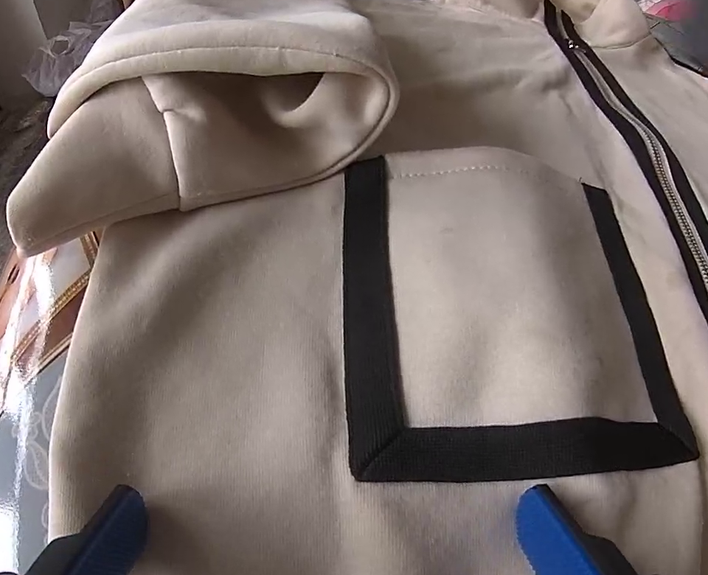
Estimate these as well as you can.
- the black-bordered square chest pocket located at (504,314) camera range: 0.13 m
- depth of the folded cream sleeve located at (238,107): 0.16 m
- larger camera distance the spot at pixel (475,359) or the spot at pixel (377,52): the spot at pixel (377,52)
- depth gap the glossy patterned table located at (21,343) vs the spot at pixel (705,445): 0.03 m
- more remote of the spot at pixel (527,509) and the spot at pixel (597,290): the spot at pixel (597,290)
